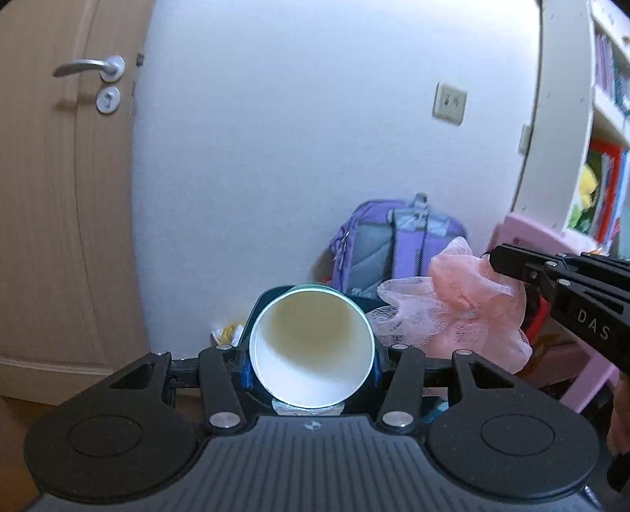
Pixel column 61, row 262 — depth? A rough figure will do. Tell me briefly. About 0.50 meters.
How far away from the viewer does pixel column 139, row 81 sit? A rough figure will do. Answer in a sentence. It's roughly 0.47 meters from the lens.
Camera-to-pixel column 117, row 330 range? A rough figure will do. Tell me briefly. Around 0.63 meters.
